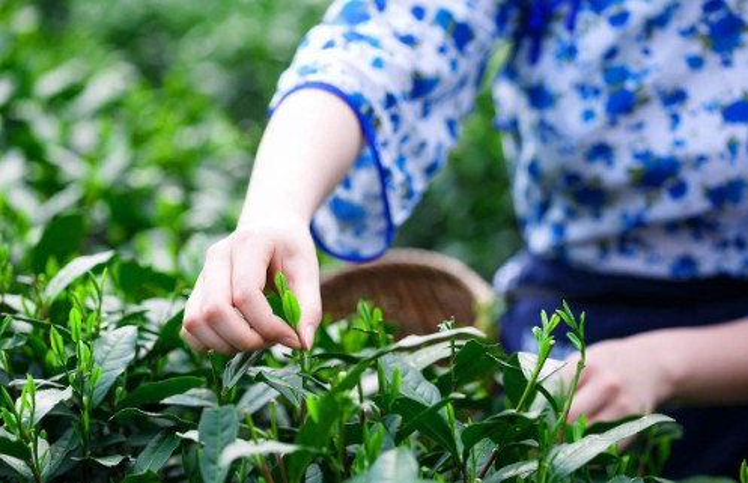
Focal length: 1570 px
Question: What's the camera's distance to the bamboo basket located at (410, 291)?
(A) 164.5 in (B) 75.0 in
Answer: B

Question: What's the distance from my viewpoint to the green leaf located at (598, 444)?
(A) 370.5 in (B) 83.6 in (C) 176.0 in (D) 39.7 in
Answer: D

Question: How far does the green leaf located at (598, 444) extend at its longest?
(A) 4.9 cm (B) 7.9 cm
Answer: B

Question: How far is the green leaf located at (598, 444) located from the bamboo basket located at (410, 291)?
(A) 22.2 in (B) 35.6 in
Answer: B

